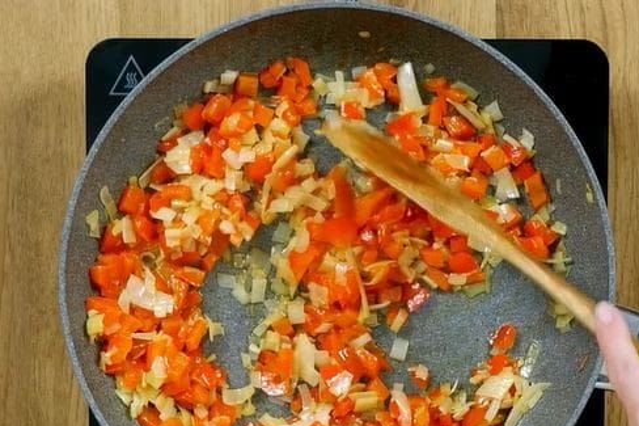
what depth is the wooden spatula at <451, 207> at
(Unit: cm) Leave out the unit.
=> 75.3
